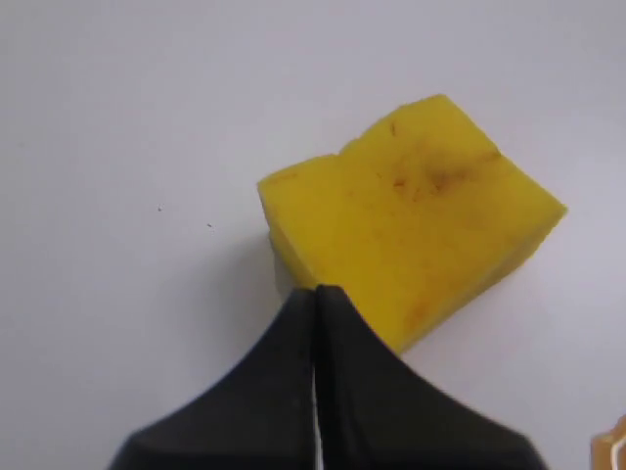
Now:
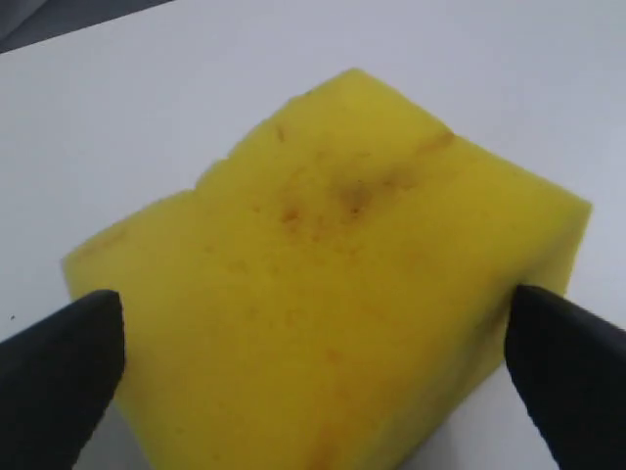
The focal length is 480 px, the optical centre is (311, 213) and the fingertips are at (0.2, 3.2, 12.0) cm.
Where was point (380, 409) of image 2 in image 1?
[448, 291]
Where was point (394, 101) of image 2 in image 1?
[467, 124]
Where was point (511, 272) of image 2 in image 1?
[521, 238]
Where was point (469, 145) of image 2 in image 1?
[509, 162]
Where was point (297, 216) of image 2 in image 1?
[404, 184]
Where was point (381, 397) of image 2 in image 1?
[449, 286]
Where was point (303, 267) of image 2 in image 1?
[407, 215]
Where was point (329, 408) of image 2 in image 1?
[422, 288]
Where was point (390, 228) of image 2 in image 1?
[459, 202]
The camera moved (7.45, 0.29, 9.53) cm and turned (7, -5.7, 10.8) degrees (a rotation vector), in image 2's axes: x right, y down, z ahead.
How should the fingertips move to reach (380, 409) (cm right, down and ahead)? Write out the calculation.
In image 1: (448, 291)
Lens distortion: small
Without the rotation = (448, 291) rotated by (-7, 5.7, -10.8) degrees = (524, 323)
Disparity in x = 524 - 380 = 144 px
Pixels from centre = 524 - 311 = 213 px
Depth = (focal length × move right - pixels from centre × move ahead) / disparity = (480 × 7.45 - 213 × 9.53) / 144 = (3576 - 2029.89) / 144 = 1546.11 / 144 = 10.7 cm
Right of the camera = (x - centre x) × depth / focal length = (380 - 311) × 10.7 / 480 = 1.5 cm
Down from the camera = (y - centre y) × depth / focal length = (409 - 213) × 10.7 / 480 = 4.4 cm
Offset = (right, down, depth) - fingertips = (1.5, 4.4, 10.7) - (0.2, 3.2, 12.0) = (1.3, 1.2, -1.3) cm
Would the fingertips close on that exact spot? yes
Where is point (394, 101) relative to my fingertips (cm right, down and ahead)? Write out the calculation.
In image 1: (467, 124)
Lens distortion: small
Without the rotation = (467, 124) rotated by (-7, 5.7, -10.8) degrees = (503, 149)
Disparity in x = 503 - 394 = 109 px
Pixels from centre = 503 - 311 = 192 px
Depth = (focal length × move right - pixels from centre × move ahead) / disparity = (480 × 7.45 - 192 × 9.53) / 109 = (3576 - 1829.76) / 109 = 1746.24 / 109 = 16.0 cm
Right of the camera = (x - centre x) × depth / focal length = (394 - 311) × 16.0 / 480 = 2.8 cm
Down from the camera = (y - centre y) × depth / focal length = (101 - 213) × 16.0 / 480 = -3.7 cm
Offset = (right, down, depth) - fingertips = (2.8, -3.7, 16.0) - (0.2, 3.2, 12.0) = (2.6, -6.9, 4.0) cm
Would the fingertips close on that exact spot? no
